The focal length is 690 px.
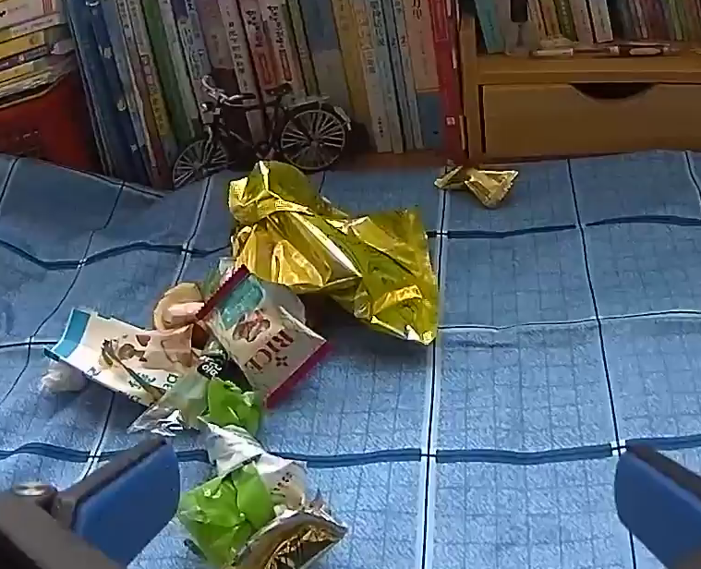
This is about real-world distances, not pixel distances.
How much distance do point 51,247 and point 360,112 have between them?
32.1cm

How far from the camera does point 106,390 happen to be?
45.9cm

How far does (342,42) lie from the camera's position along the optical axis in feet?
1.986

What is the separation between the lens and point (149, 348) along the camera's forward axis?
434mm

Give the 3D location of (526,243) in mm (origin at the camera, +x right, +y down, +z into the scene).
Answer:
(134, -32, 513)

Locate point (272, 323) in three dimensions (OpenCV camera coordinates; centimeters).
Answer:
(-4.7, 2.4, 41.6)

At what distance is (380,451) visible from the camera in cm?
39.0

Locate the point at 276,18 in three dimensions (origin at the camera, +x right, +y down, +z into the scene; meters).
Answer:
(-0.069, -0.238, 0.587)

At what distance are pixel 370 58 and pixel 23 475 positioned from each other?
45.3 centimetres

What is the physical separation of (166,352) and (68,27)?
1.110ft

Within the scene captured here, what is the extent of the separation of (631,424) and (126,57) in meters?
0.515

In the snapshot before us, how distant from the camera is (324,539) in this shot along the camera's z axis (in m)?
0.324

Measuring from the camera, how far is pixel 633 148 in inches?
22.60

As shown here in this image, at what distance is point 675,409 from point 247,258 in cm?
29.2

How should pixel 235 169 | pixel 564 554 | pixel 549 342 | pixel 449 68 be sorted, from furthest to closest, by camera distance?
pixel 235 169 → pixel 449 68 → pixel 549 342 → pixel 564 554

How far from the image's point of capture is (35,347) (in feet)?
1.667

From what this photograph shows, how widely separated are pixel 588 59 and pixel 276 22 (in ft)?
0.921

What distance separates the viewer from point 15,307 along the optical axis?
0.558 metres

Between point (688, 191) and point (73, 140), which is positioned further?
point (73, 140)

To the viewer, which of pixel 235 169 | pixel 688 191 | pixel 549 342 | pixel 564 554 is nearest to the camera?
pixel 564 554

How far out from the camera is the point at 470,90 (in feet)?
1.891

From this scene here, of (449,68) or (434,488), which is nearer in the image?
(434,488)

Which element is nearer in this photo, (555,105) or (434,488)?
(434,488)
